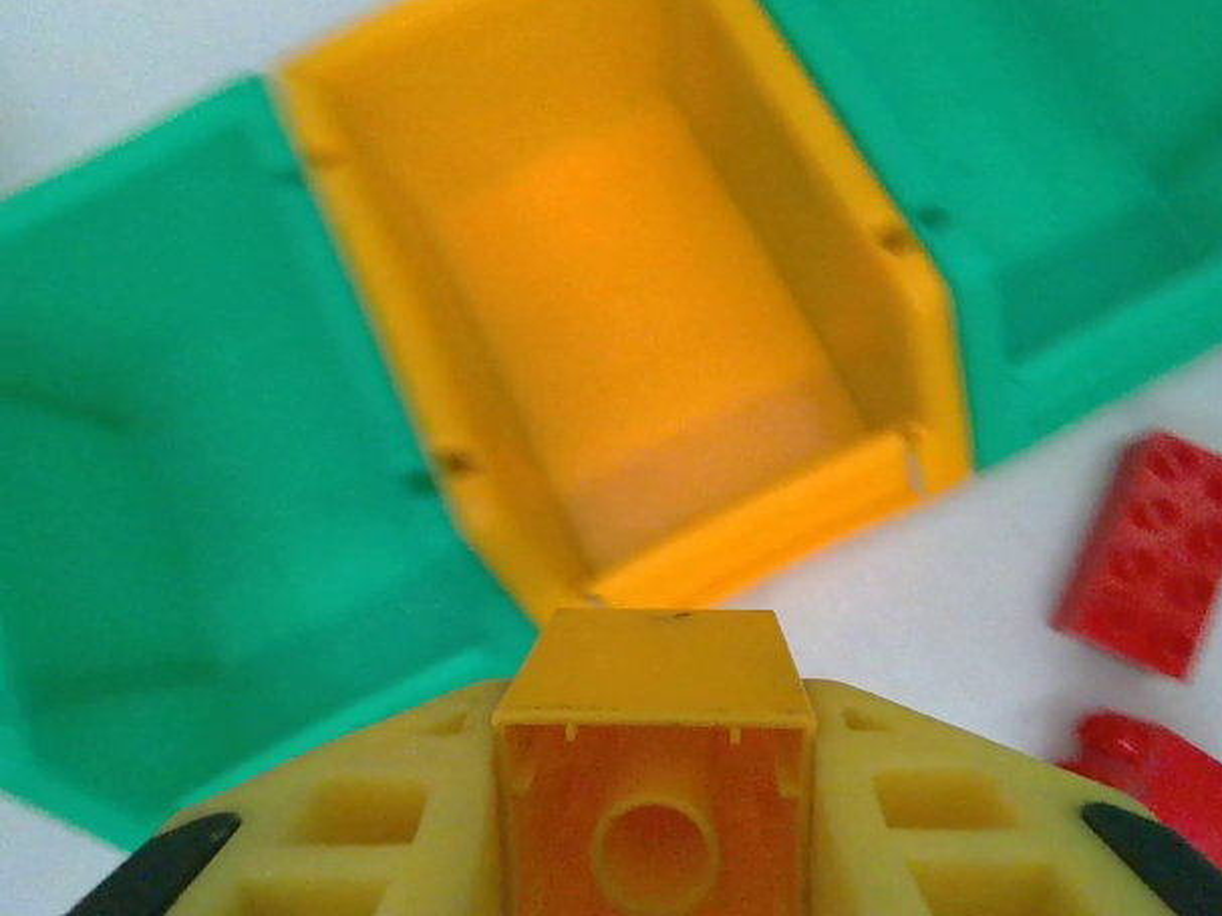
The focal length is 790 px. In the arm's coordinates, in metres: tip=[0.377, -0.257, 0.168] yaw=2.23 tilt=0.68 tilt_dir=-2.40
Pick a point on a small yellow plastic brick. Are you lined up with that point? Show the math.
Small yellow plastic brick: pixel (645, 669)
Going straight down, the gripper lands at: (658, 726)
Error right in the picture ≈ 0.000 m
Error up in the picture ≈ 0.008 m
Picture right, in the arm's axes = (cos(yaw), sin(yaw)) = (cos(2.23), sin(2.23)) = (-0.612, 0.790)
Picture up, in the arm's axes = (-sin(yaw), cos(yaw)) = (-0.790, -0.612)
Move = error right * picture right + error up * picture up = 0.000 * (-0.612, 0.790) + 0.008 * (-0.790, -0.612) = (-0.006, -0.005) m
Goal = tip + move = (0.377, -0.257) + (-0.006, -0.005) = (0.371, -0.262) m
Distance to move = sqrt((-0.006)^2 + (-0.005)^2) = 0.008 m
Lined up (within 0.02 m)? 0.008 < 0.02, so yes
